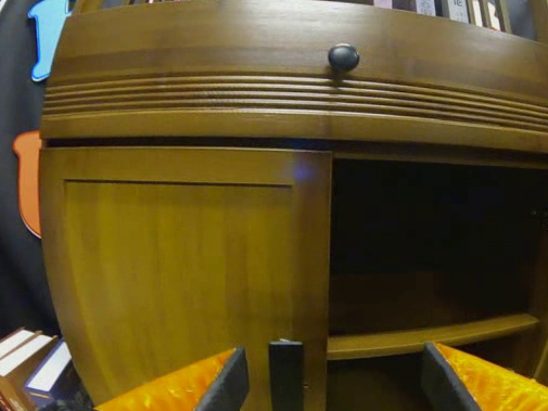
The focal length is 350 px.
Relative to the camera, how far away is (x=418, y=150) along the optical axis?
0.931 ft

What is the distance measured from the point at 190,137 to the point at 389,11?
0.229 metres

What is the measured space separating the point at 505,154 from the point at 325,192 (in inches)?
7.36

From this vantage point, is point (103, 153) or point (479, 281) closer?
point (103, 153)

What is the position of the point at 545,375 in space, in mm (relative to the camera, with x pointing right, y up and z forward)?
(310, -242, 273)

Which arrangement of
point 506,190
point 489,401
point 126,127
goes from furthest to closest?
point 506,190 → point 126,127 → point 489,401

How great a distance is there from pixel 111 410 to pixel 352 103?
0.286m

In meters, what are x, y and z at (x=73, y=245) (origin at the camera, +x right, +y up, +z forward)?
(-0.190, -0.042, 0.284)

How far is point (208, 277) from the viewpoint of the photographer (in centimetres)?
29.6

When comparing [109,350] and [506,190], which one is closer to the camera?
[109,350]

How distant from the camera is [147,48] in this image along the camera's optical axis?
0.271 metres

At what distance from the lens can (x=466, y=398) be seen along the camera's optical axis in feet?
0.278

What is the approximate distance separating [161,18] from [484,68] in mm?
321

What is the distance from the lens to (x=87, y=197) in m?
0.278

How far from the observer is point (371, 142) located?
284 mm

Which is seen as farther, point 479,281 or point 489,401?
point 479,281

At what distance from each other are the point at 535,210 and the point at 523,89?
165mm

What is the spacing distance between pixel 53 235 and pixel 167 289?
0.126 metres

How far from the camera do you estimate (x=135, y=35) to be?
270 mm

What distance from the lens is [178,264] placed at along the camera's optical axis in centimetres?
29.3

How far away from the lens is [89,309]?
0.969 feet

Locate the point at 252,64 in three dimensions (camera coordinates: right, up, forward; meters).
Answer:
(-0.023, 0.136, 0.275)

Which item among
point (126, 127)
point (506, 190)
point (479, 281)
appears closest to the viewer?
point (126, 127)
